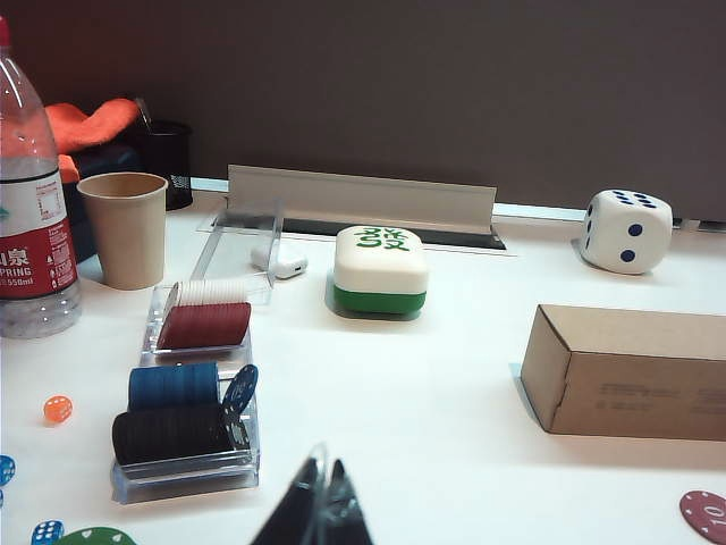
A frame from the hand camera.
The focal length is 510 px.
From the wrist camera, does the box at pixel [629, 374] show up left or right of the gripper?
right
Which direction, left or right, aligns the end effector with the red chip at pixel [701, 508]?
right
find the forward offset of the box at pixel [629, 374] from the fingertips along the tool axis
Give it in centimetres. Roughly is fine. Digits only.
20
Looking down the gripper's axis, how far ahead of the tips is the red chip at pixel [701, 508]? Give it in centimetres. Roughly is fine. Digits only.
14
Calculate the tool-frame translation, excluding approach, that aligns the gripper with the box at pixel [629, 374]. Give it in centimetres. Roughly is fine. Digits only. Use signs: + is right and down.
18, 14
